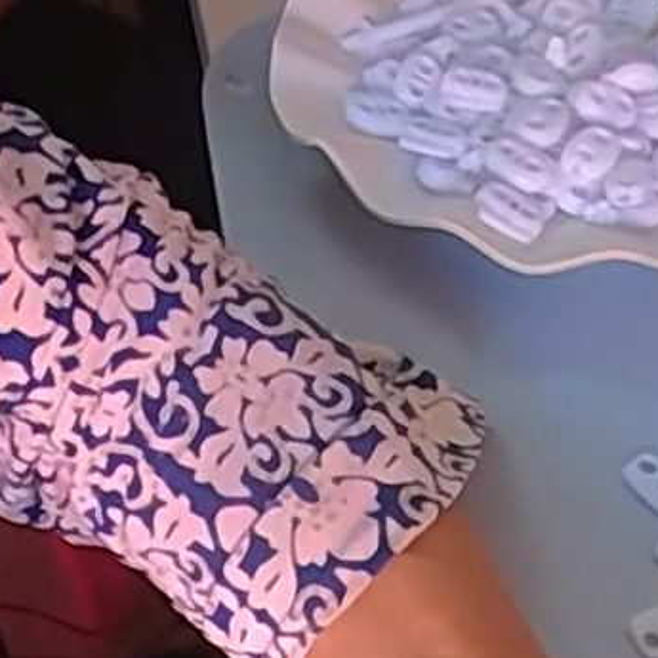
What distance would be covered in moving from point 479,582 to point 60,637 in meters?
0.884

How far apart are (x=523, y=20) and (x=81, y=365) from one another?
0.751 feet

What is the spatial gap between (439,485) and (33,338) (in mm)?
99

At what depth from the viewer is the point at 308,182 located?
1.236 ft

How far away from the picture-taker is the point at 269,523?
25.0cm

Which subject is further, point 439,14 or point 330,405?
point 439,14

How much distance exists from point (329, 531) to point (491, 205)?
13.9 cm

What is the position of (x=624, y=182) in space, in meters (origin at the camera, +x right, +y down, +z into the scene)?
(0.091, -0.045, 0.352)

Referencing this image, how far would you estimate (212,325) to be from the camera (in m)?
0.274

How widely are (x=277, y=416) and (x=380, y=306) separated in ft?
0.325

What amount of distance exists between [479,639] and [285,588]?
43 millimetres

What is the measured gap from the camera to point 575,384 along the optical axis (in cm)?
33.1

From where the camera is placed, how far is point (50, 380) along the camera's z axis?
274 mm

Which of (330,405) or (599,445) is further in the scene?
(599,445)

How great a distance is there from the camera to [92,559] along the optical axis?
3.440 ft

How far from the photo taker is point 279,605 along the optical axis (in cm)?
24.6

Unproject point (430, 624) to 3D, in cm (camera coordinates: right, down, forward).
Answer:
(2.1, 6.2, 23.7)

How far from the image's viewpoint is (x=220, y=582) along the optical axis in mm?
255

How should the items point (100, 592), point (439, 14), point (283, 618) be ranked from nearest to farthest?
point (283, 618) → point (439, 14) → point (100, 592)

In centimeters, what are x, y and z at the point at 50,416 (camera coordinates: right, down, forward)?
(-6.6, 2.1, 27.8)

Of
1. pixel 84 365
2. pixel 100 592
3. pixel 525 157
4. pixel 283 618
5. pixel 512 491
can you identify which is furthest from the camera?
pixel 100 592

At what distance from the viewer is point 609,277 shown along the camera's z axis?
0.337m

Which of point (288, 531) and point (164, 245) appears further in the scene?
point (164, 245)
